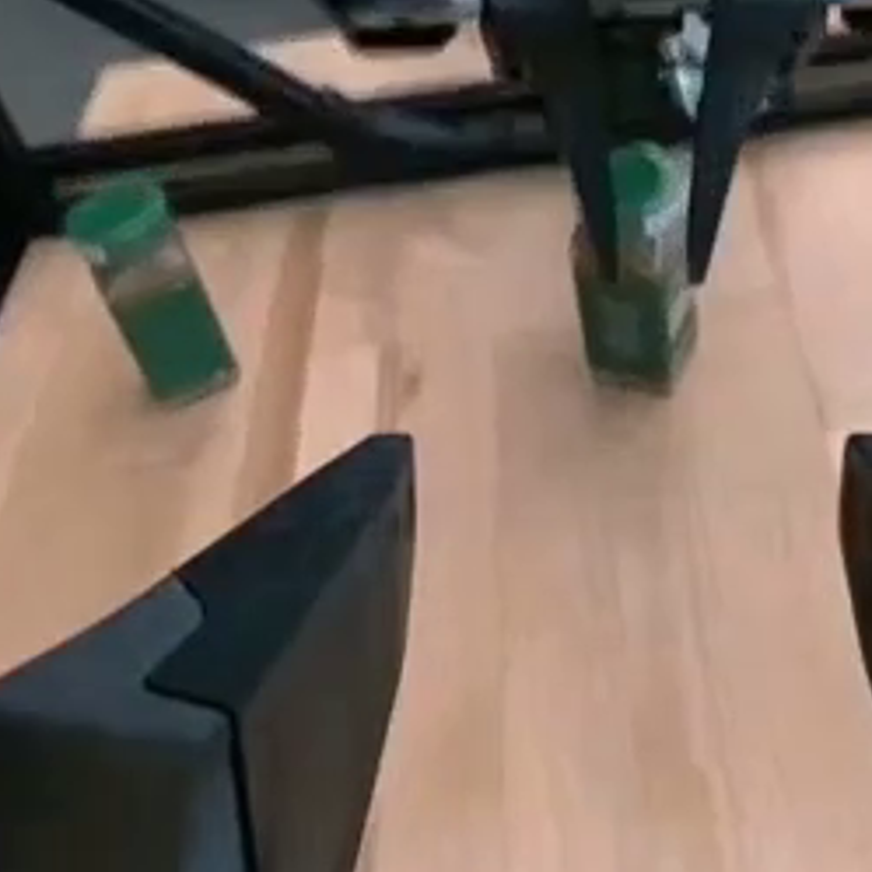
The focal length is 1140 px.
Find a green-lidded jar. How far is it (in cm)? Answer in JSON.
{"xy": [120, 229], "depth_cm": 48.9}
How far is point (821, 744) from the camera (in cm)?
39.2
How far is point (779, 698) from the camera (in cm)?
40.6
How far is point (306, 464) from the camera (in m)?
0.518
